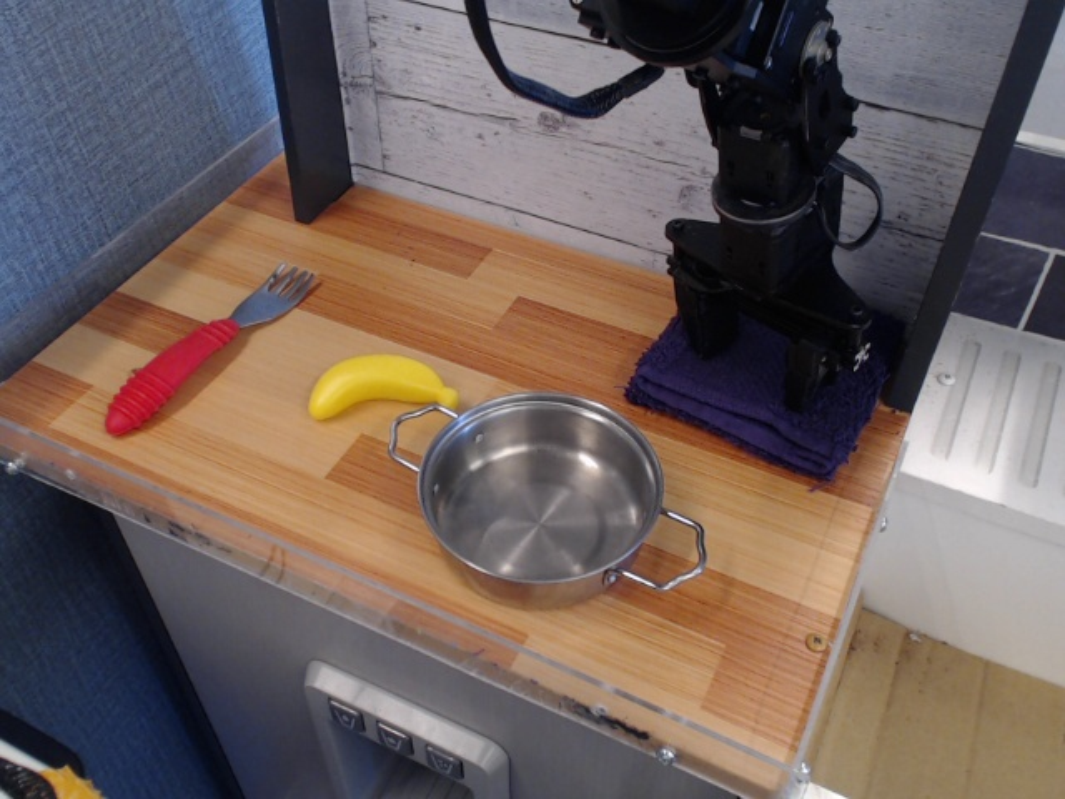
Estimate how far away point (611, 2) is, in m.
0.281
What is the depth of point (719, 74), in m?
0.334
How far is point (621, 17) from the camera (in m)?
0.294
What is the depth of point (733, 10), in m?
0.278
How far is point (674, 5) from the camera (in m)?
0.265
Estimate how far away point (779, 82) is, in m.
0.333
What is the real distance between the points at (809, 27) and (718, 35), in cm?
6.7
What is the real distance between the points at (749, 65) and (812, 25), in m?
0.036
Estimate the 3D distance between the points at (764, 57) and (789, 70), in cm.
1.5
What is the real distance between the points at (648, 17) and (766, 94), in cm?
8.4
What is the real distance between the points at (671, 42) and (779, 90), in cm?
6.4
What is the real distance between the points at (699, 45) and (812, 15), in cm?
6.9
